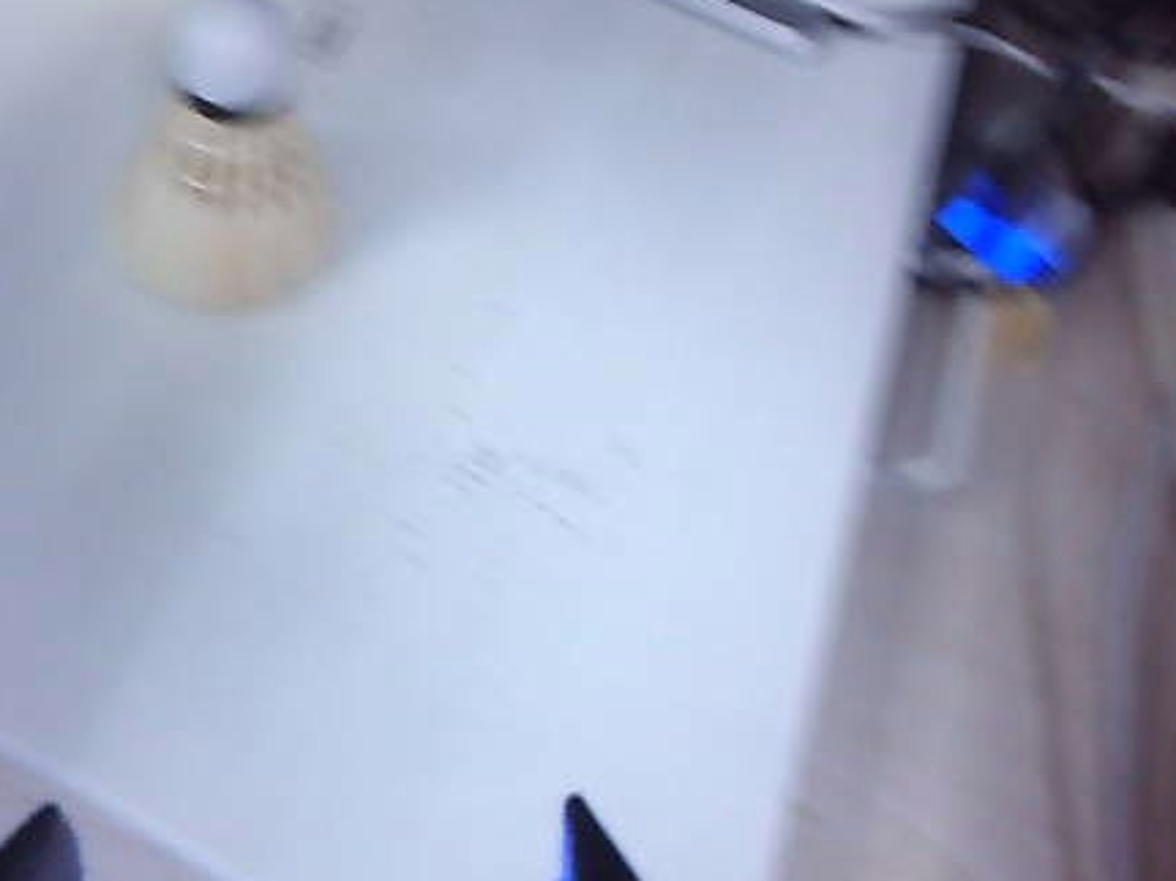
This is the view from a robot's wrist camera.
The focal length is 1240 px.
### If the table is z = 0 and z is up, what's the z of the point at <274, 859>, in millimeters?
0 mm

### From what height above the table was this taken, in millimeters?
292 mm

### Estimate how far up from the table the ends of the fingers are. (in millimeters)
191 mm

